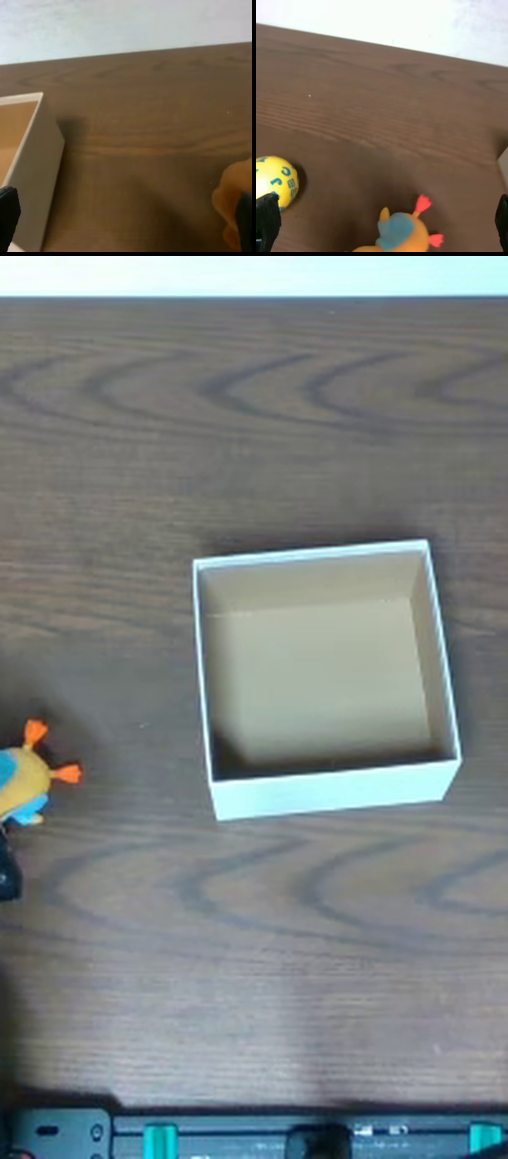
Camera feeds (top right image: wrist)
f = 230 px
Input: In the approach direction, what's the distance between the fingertips and the duck near <399, 230>, in centimetres?
Output: About 9 centimetres.
Input: How far would the fingers have to move in a straight line to touch the ball near <266, 181>, in centimetres?
Output: About 19 centimetres.
Input: Teleop check: in the wrist view, should I jog up or down to line up with the duck near <399, 230>, and how far, in centimetres?
Output: Down: 12 centimetres.
Input: On which side, left or right, of the fingers is the duck near <399, 230>?
Output: Right.
